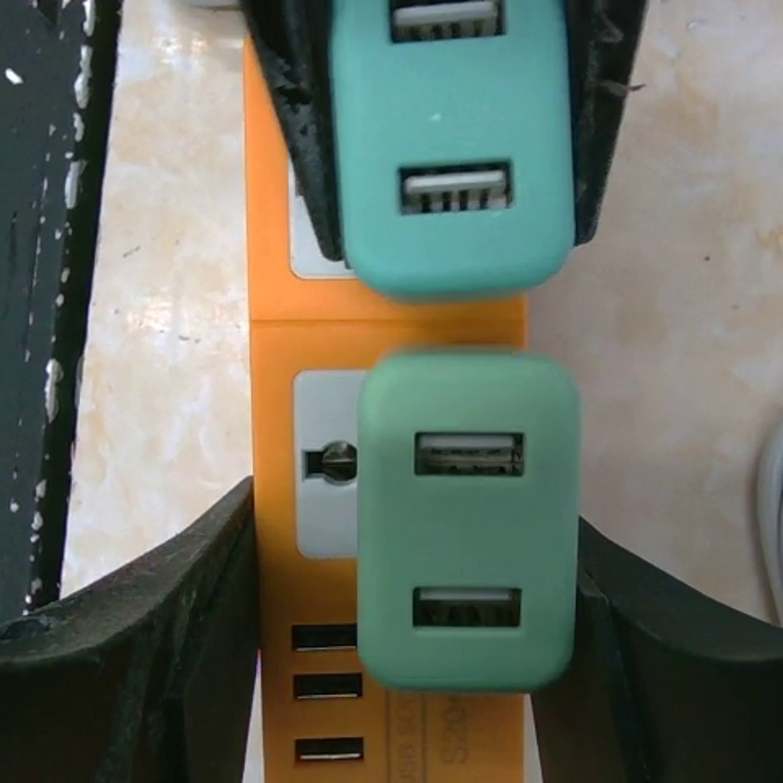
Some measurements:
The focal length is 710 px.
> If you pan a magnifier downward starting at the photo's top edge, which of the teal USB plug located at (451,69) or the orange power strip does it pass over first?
The teal USB plug.
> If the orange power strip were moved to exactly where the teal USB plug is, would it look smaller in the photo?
No.
